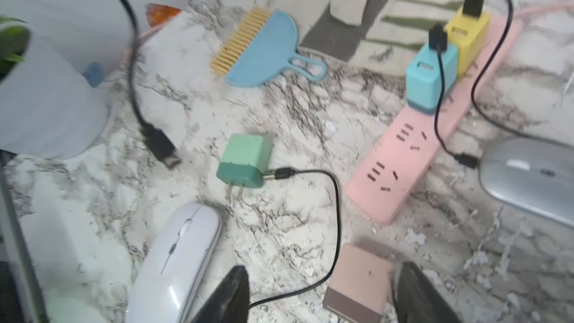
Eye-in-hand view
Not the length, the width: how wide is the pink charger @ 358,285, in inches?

1.6in.

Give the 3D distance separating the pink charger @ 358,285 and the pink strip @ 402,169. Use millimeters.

88mm.

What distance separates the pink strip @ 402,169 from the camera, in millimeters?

229mm.

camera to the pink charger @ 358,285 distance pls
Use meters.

0.199m.

